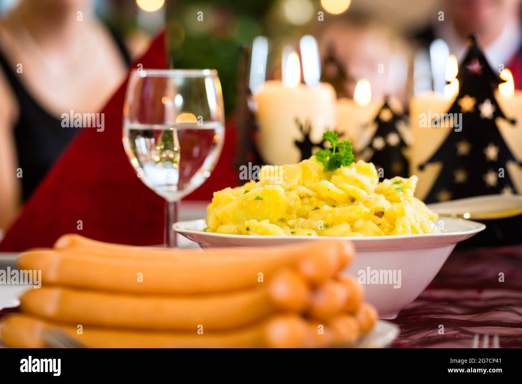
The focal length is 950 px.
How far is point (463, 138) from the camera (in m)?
0.863
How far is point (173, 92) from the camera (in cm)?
77.8
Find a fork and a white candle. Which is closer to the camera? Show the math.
Fork: pixel (60, 340), depth ≈ 50.8 cm
White candle: pixel (428, 132), depth ≈ 89.3 cm
Depths: 50.8 < 89.3
Answer: fork
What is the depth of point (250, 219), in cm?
64.7
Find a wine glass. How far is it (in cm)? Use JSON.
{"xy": [173, 131], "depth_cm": 75.7}
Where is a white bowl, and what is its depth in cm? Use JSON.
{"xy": [370, 257], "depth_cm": 60.3}
